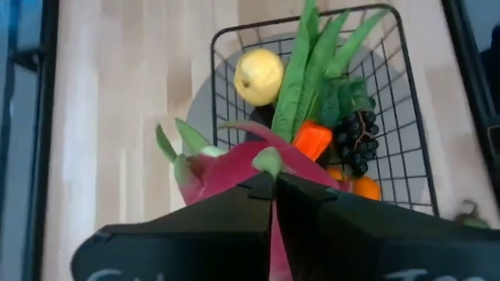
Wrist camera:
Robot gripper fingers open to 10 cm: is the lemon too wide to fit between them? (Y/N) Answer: N
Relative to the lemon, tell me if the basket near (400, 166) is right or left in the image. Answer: right
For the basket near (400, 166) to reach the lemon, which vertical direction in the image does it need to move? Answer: up
